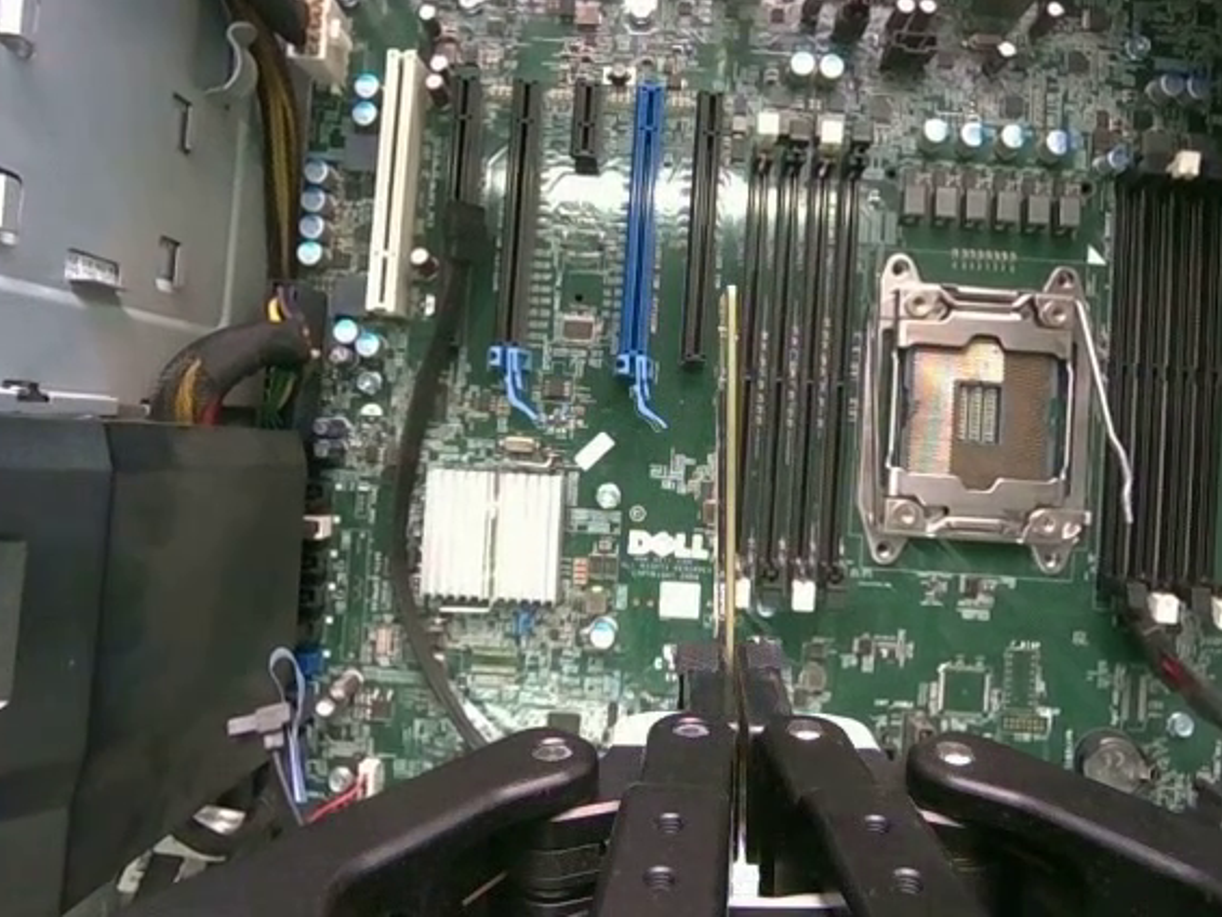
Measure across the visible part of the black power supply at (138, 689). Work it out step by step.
Real size ≈ 9.9 cm
Edge pixels: (138, 420), (138, 857)
Size in pixels = 857 − 420 = 437 px
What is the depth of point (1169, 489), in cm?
27.9
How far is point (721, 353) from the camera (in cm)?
28.3
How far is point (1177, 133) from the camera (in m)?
0.290
